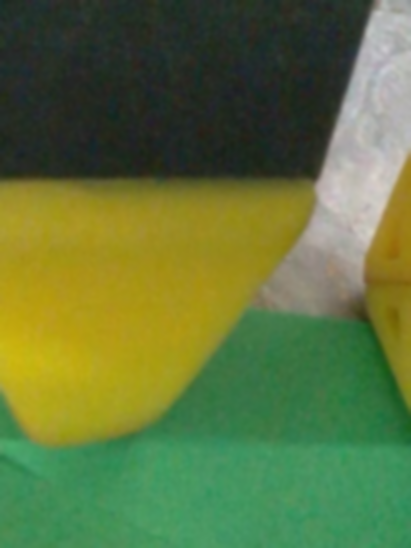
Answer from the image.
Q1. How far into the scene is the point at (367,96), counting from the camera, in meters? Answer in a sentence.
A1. The point at (367,96) lies at roughly 0.139 m from the camera.

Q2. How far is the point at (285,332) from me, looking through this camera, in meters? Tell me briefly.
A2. The point at (285,332) sits 0.083 m from the camera.

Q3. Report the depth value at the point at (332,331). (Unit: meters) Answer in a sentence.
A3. The point at (332,331) has a depth from the camera of 0.085 m.

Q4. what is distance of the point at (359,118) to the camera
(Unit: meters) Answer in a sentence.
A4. The point at (359,118) has a depth from the camera of 0.132 m.

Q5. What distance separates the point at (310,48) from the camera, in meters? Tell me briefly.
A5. The point at (310,48) is at a depth of 0.046 m.

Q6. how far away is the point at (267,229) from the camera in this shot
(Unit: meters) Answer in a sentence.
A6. From the look of it, the point at (267,229) is 0.048 m from the camera.

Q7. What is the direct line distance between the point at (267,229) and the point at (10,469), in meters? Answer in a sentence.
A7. A string stretched from the point at (267,229) to the point at (10,469) would measure 0.042 m.

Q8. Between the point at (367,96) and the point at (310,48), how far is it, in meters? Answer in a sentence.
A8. The straight-line distance between the point at (310,48) and the point at (367,96) is 0.102 m.

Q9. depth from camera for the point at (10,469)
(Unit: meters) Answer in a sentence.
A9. From the viewpoint of this photo, the point at (10,469) is 0.063 m away.

